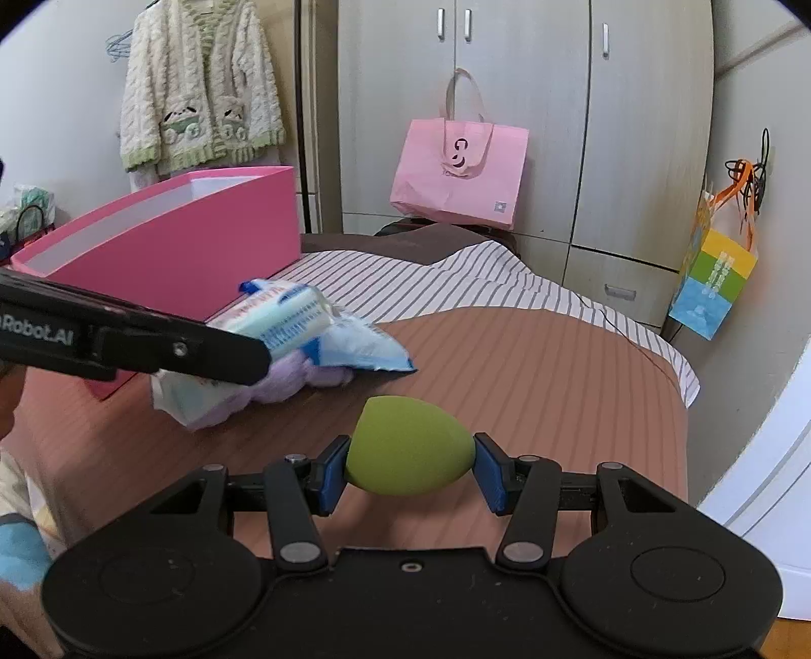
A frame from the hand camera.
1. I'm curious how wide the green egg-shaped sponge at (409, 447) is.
0.043 meters.
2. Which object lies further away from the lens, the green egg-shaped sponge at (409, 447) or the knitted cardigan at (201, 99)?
The knitted cardigan.
